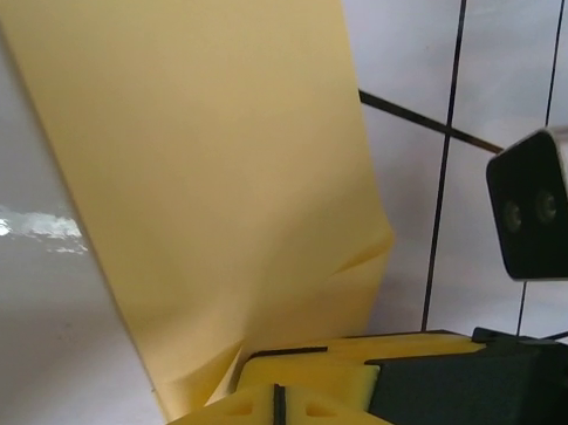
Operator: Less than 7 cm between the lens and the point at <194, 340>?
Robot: No
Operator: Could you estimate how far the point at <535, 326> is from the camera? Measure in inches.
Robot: 10.6 in from the camera.
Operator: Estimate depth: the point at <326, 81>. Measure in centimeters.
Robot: It's about 14.0 cm away.
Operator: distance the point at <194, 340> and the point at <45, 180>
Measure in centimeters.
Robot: Straight line: 5.2 cm.
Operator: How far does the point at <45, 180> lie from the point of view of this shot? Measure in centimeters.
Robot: Estimated at 9.0 cm.
